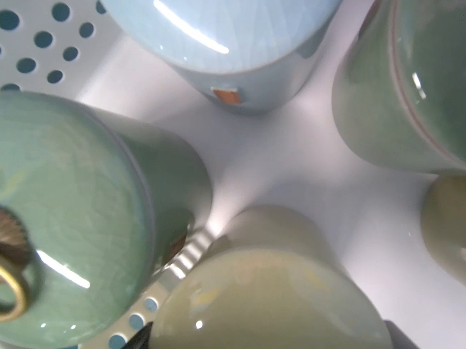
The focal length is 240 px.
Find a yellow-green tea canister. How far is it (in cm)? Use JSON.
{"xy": [266, 328], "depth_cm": 6.7}
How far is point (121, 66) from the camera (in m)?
0.15
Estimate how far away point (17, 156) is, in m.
0.07
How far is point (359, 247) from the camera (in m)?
0.16
